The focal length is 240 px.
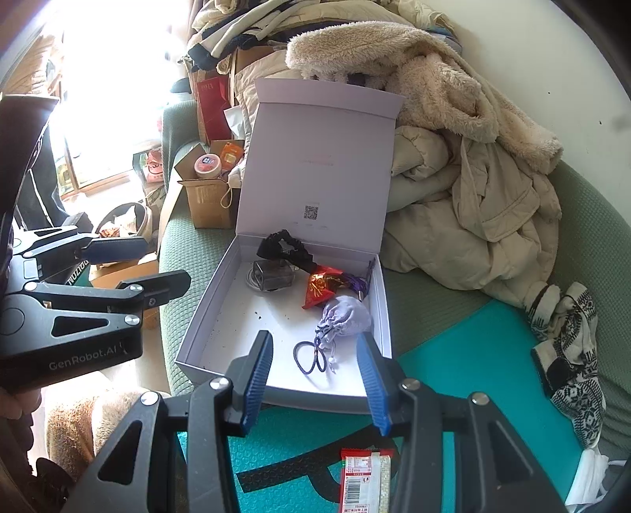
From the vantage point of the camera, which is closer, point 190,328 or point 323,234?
point 190,328

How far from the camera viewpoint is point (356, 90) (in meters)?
0.279

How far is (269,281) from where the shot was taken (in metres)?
0.329

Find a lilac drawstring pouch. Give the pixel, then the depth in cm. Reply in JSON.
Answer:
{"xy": [348, 317], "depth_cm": 30.3}

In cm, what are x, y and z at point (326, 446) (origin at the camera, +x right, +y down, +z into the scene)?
(1.4, 19.1, 21.5)

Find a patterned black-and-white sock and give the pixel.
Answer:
(572,355)

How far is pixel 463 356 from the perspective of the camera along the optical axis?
0.306 meters

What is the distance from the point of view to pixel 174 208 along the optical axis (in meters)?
0.506

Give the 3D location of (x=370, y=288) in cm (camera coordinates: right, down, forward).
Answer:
(8.9, 2.5, 37.5)

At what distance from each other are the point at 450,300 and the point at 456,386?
0.173 m

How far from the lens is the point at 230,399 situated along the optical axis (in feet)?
0.232

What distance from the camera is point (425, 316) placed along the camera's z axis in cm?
36.3

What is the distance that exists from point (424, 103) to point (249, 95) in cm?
34.6

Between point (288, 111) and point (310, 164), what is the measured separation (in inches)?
4.05

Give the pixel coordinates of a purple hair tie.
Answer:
(309, 357)

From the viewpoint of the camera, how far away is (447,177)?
373mm

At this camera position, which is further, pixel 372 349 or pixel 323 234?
pixel 323 234

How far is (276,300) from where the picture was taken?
0.352m

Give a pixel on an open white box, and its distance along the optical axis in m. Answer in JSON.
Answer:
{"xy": [204, 315], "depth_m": 0.281}

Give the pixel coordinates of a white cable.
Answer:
(252, 281)

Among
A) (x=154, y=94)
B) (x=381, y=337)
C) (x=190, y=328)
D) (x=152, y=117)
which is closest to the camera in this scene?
(x=190, y=328)

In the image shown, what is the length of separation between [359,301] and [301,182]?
0.642ft

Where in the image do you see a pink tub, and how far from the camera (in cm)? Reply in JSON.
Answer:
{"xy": [208, 166], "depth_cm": 40.8}
